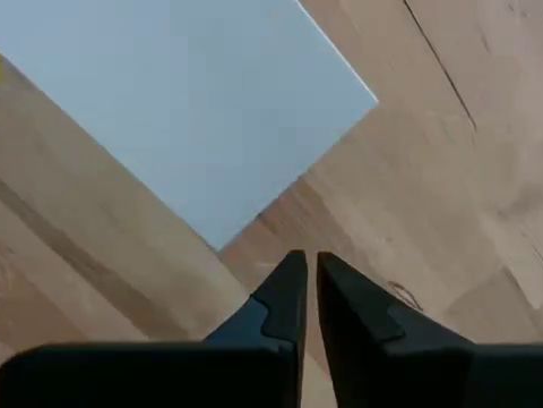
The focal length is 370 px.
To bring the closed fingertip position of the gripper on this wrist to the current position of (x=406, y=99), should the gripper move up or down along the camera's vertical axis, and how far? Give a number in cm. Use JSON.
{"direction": "up", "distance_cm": 5.6}

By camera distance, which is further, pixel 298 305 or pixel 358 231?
pixel 358 231

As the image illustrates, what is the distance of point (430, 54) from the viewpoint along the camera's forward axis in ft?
0.409

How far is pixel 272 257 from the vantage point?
5.58 inches

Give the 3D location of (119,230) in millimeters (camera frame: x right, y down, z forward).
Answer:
(-56, 10, 135)

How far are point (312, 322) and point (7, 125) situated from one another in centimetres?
13.3

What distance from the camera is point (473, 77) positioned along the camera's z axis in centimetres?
12.8

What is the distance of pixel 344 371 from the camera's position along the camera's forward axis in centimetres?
7.7

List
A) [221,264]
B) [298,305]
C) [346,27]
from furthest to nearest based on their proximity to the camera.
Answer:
1. [221,264]
2. [346,27]
3. [298,305]

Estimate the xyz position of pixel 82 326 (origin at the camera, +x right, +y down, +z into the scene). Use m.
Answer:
(-0.074, 0.048, 0.144)

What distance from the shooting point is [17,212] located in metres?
0.131

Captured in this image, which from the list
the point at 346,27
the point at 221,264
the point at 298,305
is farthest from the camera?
the point at 221,264

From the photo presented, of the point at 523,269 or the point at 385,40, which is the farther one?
the point at 523,269

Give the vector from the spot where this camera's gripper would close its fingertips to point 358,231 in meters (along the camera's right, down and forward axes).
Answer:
(0.020, -0.008, 0.032)

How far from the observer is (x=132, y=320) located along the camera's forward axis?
145 millimetres

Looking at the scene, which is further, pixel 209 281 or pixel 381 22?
pixel 209 281

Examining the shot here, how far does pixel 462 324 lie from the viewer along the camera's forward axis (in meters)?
0.156

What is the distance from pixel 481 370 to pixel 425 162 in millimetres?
111

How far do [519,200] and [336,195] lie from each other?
0.243 ft

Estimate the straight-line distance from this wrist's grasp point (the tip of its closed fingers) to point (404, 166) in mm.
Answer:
56

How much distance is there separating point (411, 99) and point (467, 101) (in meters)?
0.021

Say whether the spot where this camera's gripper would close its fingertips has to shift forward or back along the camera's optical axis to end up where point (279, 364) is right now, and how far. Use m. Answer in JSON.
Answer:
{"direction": "back", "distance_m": 0.074}

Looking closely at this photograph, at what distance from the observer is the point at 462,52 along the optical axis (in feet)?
0.411

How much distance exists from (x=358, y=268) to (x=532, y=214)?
73 millimetres

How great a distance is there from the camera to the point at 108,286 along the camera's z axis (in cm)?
14.0

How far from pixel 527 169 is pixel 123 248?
0.513 feet

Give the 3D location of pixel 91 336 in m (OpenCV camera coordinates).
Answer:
(-0.072, 0.052, 0.146)
